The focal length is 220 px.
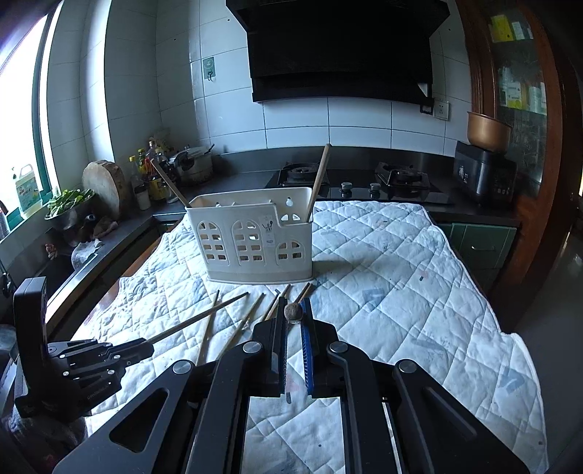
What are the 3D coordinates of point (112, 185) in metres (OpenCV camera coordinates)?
(-0.711, -0.252, 0.663)

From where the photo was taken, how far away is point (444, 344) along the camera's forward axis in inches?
9.25

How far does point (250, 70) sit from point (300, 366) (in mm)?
1152

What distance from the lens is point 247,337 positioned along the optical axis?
0.935 ft

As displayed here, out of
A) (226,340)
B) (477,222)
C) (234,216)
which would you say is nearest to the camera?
(226,340)

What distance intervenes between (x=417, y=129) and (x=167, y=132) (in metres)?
1.422

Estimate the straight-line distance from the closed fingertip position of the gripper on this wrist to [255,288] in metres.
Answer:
0.248

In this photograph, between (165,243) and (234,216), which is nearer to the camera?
(234,216)

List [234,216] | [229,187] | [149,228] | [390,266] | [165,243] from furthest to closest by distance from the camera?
[229,187] → [149,228] → [165,243] → [390,266] → [234,216]

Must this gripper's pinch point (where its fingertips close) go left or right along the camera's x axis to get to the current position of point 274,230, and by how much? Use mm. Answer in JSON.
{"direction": "left", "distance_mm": 24}

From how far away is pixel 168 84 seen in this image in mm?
915

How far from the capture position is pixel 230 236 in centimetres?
33.2

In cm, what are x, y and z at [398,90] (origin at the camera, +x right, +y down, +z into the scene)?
(51.4, -75.2, 78.0)

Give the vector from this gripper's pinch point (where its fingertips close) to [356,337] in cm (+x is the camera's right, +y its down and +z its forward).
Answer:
(8.7, 8.2, 14.3)

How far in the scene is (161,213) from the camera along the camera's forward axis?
78.8cm

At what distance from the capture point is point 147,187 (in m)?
0.846

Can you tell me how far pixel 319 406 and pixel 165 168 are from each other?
1044mm

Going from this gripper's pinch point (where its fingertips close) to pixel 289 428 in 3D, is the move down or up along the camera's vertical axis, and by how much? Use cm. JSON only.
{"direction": "down", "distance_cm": 15.1}

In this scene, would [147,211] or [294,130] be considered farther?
[294,130]

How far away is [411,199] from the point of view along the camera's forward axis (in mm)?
710

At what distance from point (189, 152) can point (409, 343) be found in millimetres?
1132

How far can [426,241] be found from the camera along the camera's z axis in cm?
44.0

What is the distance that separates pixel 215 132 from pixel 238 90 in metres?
0.273

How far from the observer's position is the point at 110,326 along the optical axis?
0.292 metres

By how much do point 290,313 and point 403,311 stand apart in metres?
0.262

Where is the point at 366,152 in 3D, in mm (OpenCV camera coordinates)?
(388, -488, 1026)

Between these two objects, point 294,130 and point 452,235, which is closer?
point 452,235
